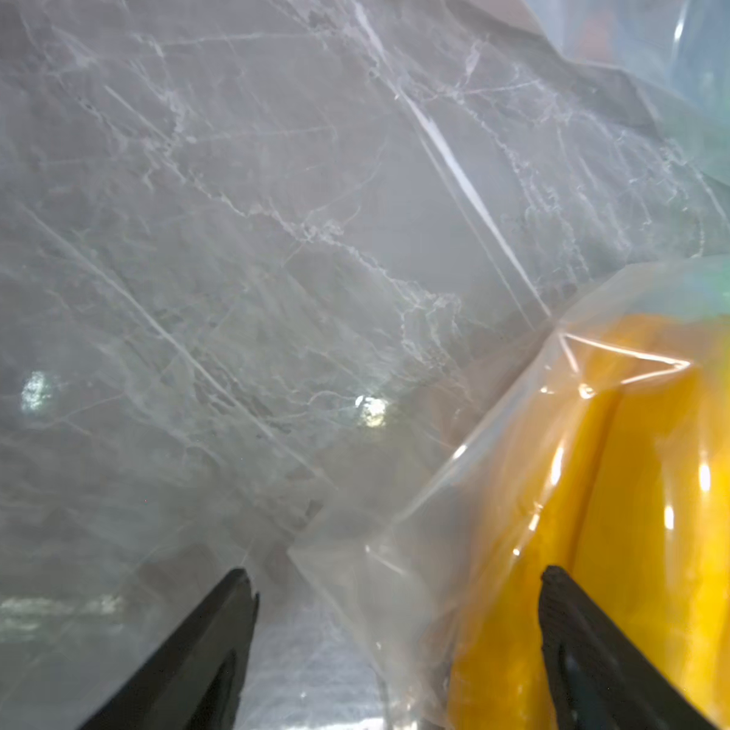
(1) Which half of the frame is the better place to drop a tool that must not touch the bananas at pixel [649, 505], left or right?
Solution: left
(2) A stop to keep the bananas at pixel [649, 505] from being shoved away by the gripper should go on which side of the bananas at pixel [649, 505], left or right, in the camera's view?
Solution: right
